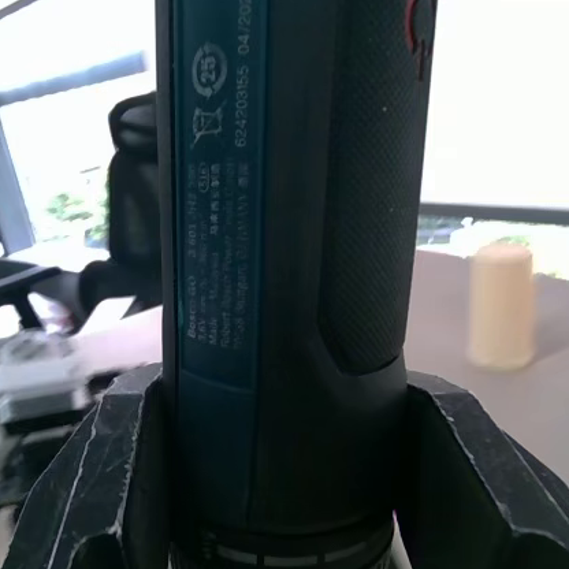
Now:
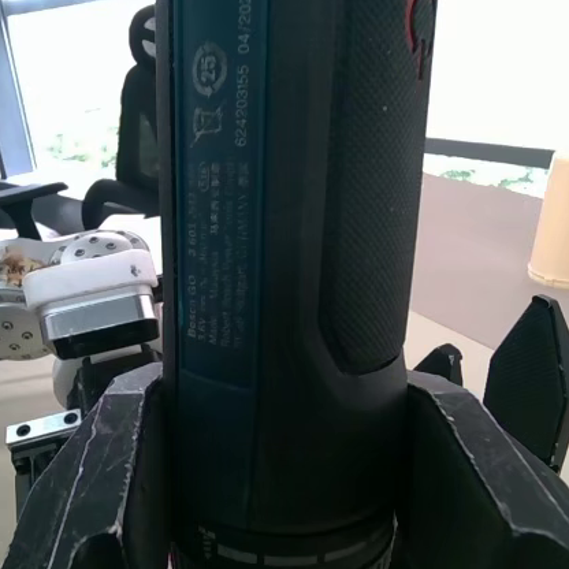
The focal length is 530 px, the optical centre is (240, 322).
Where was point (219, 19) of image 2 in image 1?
on the gripper
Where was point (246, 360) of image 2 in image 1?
on the gripper
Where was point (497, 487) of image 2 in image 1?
on the gripper
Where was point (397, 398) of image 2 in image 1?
on the gripper
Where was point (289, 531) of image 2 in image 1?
on the gripper
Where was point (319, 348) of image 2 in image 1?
on the gripper
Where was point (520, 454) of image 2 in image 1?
on the gripper
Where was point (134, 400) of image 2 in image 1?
on the gripper
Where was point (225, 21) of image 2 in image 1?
on the gripper
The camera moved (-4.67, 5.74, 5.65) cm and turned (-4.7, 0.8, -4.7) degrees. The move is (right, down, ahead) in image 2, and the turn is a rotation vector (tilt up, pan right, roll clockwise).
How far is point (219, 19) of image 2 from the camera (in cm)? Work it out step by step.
Match in image 1: it moves with the camera, so can't triangulate
Depth: about 6.0 cm
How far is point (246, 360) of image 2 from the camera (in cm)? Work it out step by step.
Match in image 1: it moves with the camera, so can't triangulate
Depth: about 6.8 cm
